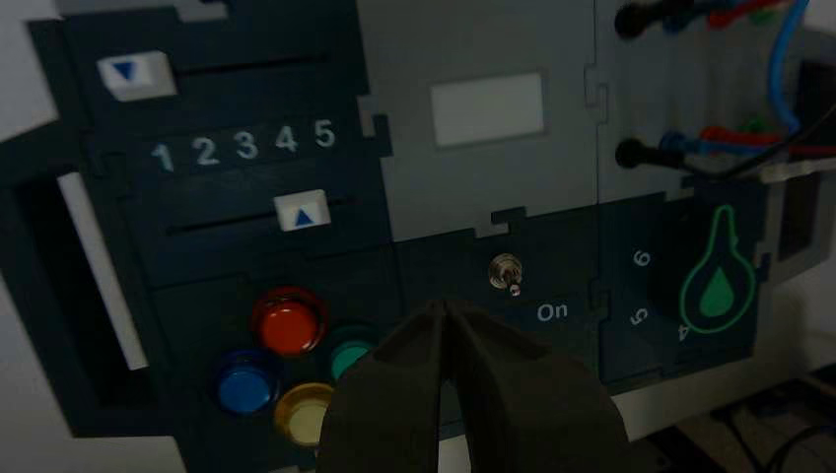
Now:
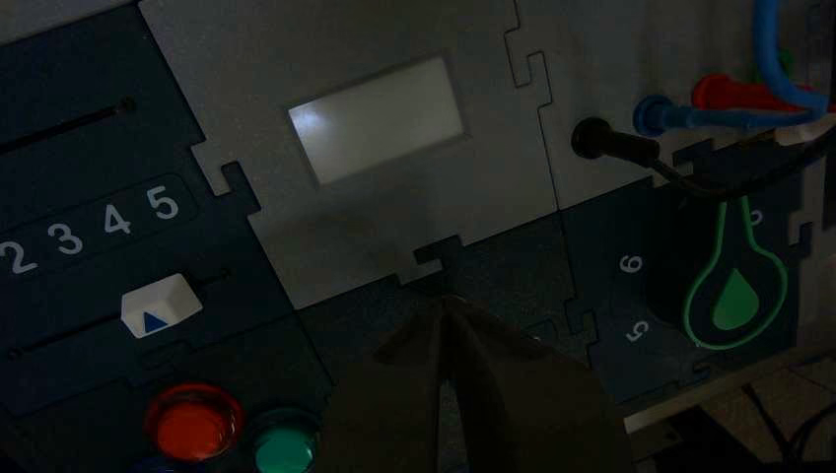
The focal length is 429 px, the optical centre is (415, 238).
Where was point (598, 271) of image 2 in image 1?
[618, 259]
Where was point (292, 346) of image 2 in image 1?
[383, 272]
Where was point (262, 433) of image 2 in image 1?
[341, 343]
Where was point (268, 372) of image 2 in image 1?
[358, 291]
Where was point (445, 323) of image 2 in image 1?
on the gripper
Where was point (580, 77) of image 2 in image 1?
[628, 108]
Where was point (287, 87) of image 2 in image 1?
[435, 70]
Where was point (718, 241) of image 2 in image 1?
[710, 243]
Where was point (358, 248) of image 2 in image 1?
[452, 201]
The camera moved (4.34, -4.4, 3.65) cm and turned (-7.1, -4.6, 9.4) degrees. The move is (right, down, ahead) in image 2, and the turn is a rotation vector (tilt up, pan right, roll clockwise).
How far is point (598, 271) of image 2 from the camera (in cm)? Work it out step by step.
In image 1: (618, 259)
Lens distortion: small
Without the rotation = (618, 259) rotated by (7.1, 4.6, -9.4) degrees = (660, 168)
Shift in y = 168 - 271 = -103 px
Pixels from centre = 168 - 238 = -70 px
Depth = (focal length · move down - pixels from centre · move ahead) / shift = (429 · (-4.4) - (-70) · 3.65) / (-103) = (-1887.6 - (-255.5)) / (-103) = -1632.1 / (-103) = 15.8 cm
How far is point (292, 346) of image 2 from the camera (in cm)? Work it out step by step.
In image 1: (383, 272)
Lens distortion: small
Without the rotation = (383, 272) rotated by (7.1, 4.6, -9.4) degrees = (419, 221)
Shift in x = 419 - 292 = 127 px
Pixels from centre = 419 - 415 = 4 px
Depth = (focal length · move right - pixels from centre · move ahead) / shift = (429 · 4.34 - 4 · 3.65) / 127 = (1861.86 - 14.6) / 127 = 1847.26 / 127 = 14.5 cm
